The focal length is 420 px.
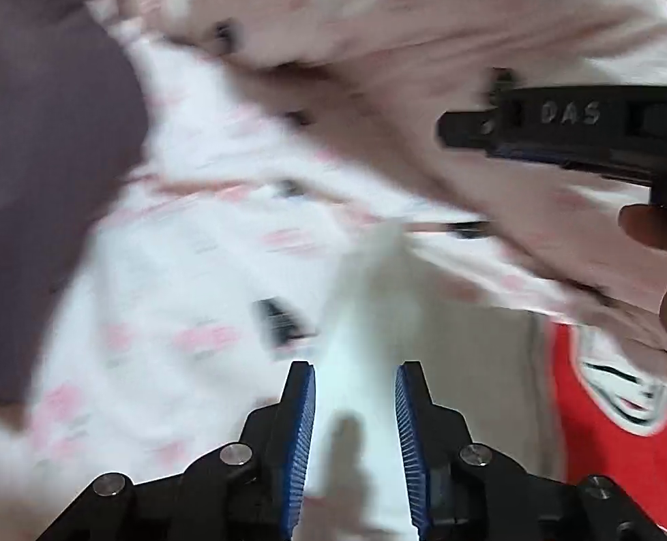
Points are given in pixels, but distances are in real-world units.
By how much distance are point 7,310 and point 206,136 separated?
7.78 inches

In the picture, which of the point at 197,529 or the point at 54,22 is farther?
the point at 54,22

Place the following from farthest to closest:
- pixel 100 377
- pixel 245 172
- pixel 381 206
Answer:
1. pixel 381 206
2. pixel 245 172
3. pixel 100 377

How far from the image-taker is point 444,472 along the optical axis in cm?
7.7

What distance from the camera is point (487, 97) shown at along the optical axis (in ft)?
0.799

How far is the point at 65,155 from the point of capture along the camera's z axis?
4.94 inches

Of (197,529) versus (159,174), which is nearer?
(197,529)

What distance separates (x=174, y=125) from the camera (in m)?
0.256

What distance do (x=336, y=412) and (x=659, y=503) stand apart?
0.248 meters

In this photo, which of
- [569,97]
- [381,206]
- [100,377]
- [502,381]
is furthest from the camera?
[381,206]

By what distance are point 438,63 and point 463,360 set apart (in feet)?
0.627

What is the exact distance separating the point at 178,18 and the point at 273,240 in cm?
21.8

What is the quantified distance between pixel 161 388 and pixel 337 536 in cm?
8.2

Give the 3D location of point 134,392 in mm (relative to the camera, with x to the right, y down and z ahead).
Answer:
(-68, 42, 127)

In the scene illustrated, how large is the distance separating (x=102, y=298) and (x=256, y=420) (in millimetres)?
88

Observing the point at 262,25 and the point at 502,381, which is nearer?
the point at 502,381

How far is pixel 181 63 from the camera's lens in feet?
0.956

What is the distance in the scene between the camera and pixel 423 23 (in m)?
0.221

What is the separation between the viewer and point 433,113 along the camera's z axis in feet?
0.912

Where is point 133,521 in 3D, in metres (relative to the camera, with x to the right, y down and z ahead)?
(-0.040, 0.049, 0.064)

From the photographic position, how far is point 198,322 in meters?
0.158

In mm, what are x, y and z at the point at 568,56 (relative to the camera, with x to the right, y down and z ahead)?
(142, -130, 200)

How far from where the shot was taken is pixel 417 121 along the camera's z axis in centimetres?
29.2
